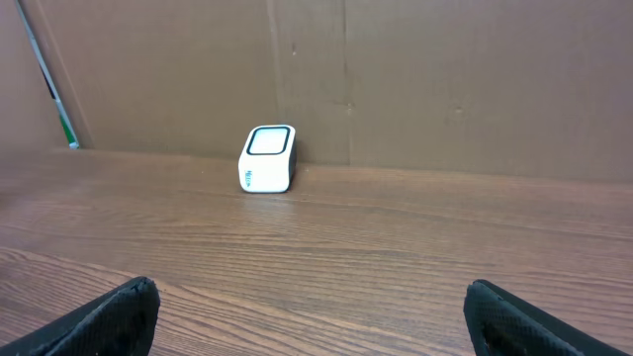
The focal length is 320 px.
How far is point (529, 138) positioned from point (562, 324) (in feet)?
1.868

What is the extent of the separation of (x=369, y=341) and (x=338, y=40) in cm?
48.2

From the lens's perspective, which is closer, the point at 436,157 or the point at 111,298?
the point at 111,298

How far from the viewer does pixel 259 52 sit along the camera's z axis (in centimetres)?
63.1

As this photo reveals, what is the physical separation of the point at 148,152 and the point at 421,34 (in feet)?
2.297

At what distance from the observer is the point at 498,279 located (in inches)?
13.59

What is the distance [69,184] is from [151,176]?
0.573ft

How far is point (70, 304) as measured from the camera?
35.7cm

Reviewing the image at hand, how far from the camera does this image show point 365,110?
607mm

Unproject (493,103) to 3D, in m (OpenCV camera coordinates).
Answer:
(0.298, -0.122, 0.529)

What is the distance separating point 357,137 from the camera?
0.636 meters

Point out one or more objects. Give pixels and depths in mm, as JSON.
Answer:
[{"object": "cardboard backing", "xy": [445, 79], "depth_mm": 538}]

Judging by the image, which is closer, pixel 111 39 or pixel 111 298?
pixel 111 298

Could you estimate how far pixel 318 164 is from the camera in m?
0.678

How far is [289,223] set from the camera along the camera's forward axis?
0.475 metres

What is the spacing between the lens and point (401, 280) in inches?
14.00

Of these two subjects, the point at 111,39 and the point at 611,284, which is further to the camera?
the point at 111,39

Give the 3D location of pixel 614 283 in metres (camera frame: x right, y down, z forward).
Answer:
(0.311, 0.110, 0.329)
